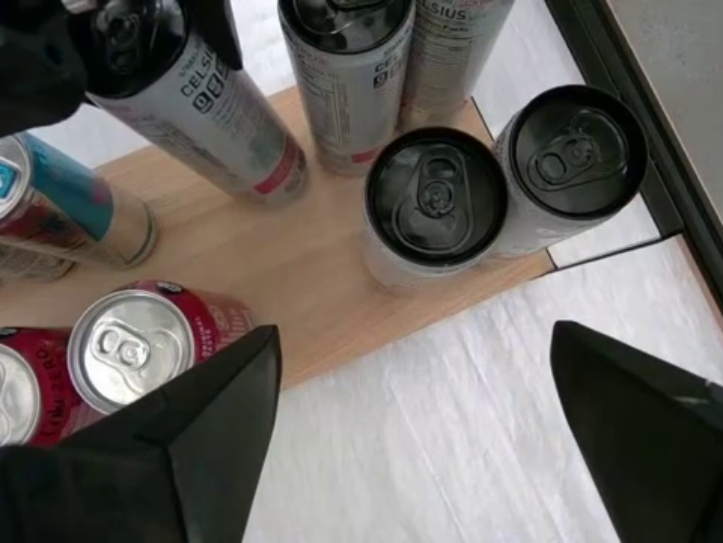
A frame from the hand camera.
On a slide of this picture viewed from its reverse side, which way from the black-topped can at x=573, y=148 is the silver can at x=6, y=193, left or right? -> right
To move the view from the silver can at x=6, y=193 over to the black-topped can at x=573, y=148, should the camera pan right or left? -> right
